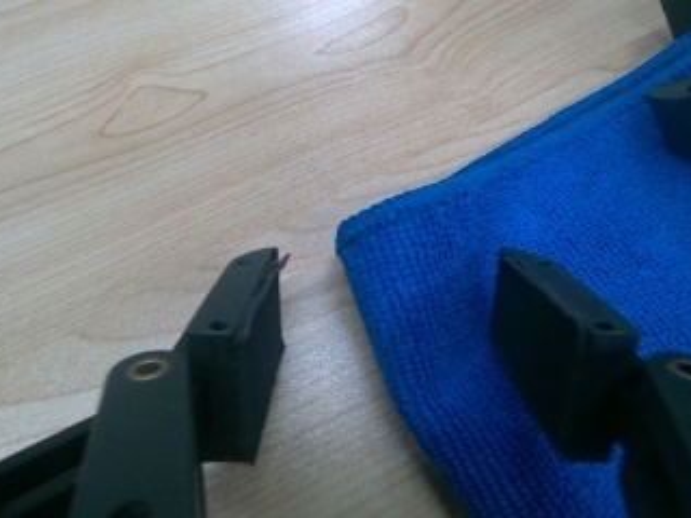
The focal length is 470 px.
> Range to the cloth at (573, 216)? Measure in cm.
about 11.0 centimeters
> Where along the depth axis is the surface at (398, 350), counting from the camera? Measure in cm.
about 9.0 centimeters
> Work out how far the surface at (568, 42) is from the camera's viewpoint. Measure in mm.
about 158 millimeters
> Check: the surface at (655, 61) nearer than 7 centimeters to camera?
no
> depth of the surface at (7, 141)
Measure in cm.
about 12.5 centimeters
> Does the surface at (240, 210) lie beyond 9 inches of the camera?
no
